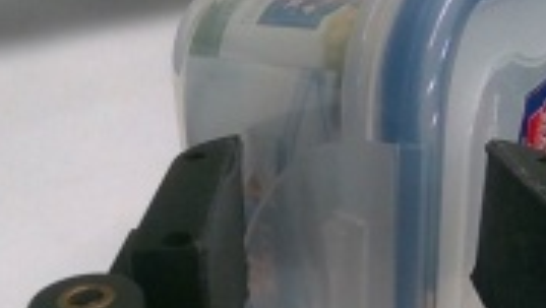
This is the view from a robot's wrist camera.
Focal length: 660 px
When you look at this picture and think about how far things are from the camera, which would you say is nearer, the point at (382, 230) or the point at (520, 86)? point at (382, 230)
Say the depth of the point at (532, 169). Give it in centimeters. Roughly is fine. 9
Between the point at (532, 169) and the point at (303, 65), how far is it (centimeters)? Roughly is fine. 4
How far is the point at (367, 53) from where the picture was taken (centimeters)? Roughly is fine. 10
